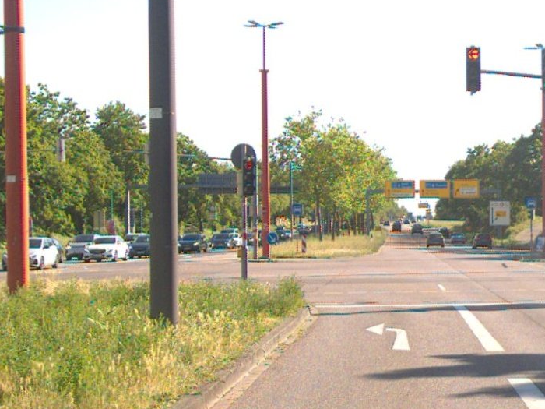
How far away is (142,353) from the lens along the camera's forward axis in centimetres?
1175

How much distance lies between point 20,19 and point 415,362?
45.0 feet

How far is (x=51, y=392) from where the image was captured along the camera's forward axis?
10.2 m

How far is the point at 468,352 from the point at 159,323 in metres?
5.11

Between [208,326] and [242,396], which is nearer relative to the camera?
[242,396]

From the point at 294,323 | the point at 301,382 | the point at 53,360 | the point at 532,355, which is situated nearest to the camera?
the point at 53,360

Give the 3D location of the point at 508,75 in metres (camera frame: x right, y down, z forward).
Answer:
(6.31, -3.30, 33.27)

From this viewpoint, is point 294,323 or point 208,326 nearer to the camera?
point 208,326

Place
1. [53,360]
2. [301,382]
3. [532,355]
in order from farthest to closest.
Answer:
1. [532,355]
2. [301,382]
3. [53,360]

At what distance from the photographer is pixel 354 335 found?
18740 millimetres

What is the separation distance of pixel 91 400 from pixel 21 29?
1690 centimetres

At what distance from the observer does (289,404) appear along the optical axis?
1128 cm

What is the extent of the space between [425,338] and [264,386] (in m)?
6.29

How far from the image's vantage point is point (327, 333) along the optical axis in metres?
19.4

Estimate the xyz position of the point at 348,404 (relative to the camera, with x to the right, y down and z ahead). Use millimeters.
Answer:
(692, 1739, 11431)

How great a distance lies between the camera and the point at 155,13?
14.9m

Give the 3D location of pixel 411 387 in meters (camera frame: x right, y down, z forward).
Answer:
(1.39, 1.76, 12.58)

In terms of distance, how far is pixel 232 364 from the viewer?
42.9 feet

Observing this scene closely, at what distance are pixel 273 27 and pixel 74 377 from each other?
6312 centimetres

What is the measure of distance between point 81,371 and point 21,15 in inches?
654

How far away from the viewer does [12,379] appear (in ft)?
35.9

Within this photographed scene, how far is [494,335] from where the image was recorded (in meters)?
18.9
